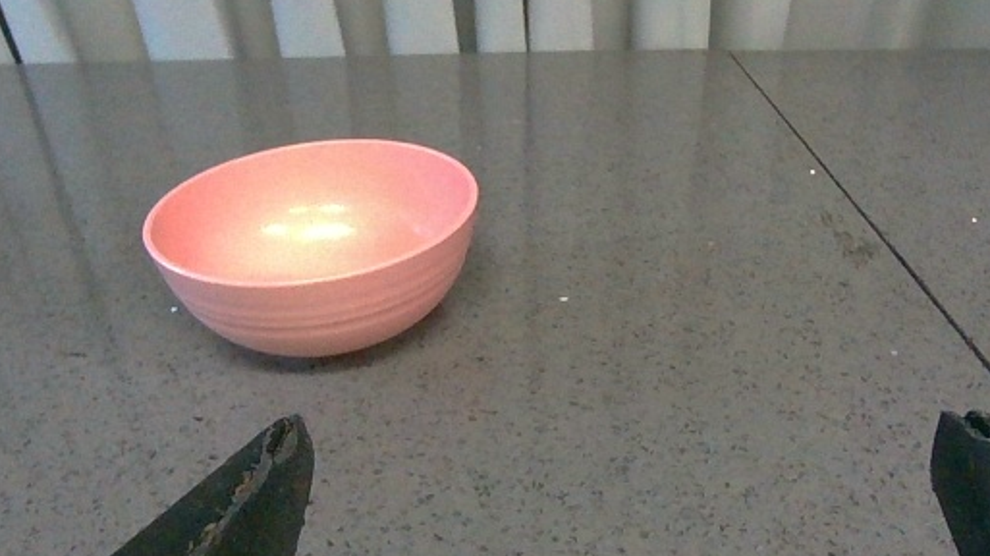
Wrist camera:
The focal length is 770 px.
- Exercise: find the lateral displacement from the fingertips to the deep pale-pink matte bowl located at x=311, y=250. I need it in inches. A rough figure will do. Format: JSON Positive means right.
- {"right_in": -5}
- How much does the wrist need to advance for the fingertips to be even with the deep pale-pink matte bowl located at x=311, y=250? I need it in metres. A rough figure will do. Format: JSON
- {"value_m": 0.27}
